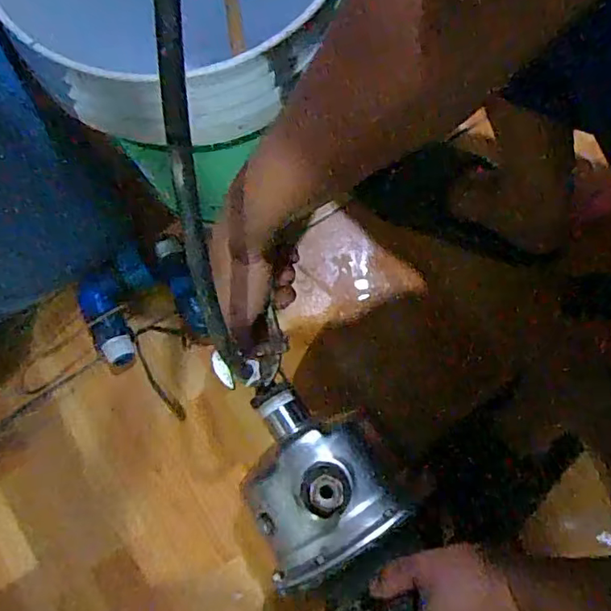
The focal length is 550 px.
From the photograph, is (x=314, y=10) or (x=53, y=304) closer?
(x=314, y=10)

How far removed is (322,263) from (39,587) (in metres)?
0.49

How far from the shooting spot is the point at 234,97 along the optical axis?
0.41 m

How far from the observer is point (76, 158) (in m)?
0.59

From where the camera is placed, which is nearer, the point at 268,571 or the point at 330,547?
the point at 330,547

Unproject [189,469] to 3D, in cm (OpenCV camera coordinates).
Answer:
(-13.1, 18.6, 62.0)

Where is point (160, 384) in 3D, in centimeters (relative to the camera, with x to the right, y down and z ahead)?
(-17.2, 9.4, 64.7)

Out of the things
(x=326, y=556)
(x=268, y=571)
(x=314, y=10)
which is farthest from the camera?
(x=268, y=571)

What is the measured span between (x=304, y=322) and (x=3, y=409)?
0.37 meters

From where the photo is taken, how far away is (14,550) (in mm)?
612

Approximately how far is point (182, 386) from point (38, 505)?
8.23 inches

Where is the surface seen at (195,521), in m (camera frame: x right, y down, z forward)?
(-0.122, 0.241, 0.608)

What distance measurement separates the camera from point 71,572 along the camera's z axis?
60.1 centimetres

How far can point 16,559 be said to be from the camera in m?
0.61

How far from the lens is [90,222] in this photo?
0.62 meters

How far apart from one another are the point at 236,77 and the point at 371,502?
1.141 feet

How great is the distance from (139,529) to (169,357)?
19.5 centimetres

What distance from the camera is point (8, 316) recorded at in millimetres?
622

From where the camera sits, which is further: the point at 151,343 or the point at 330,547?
the point at 151,343

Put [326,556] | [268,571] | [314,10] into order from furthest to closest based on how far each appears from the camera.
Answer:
[268,571] → [326,556] → [314,10]

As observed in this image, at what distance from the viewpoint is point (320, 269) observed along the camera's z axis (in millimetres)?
675

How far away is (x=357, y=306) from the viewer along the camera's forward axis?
0.66 m

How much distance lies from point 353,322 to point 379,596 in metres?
0.32
